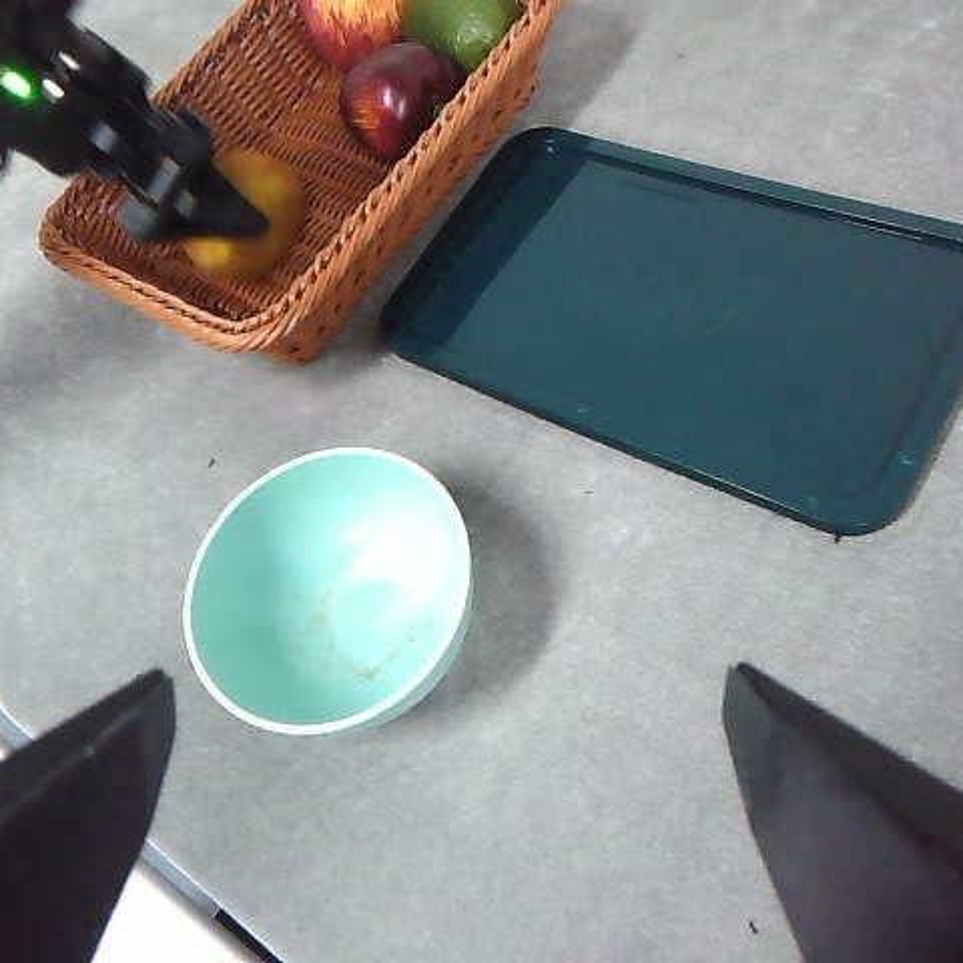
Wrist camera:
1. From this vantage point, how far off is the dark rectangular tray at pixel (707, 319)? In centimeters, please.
Depth: 42.7 cm.
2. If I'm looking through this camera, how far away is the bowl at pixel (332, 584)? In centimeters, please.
About 41.2 cm.
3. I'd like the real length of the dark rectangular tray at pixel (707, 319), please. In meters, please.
Looks like 0.271 m.
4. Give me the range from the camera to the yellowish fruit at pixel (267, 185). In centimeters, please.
Roughly 49.1 cm.
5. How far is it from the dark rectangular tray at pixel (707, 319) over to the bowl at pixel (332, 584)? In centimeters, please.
21.5 cm
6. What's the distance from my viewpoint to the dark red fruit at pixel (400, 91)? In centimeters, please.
47.2 cm or so.
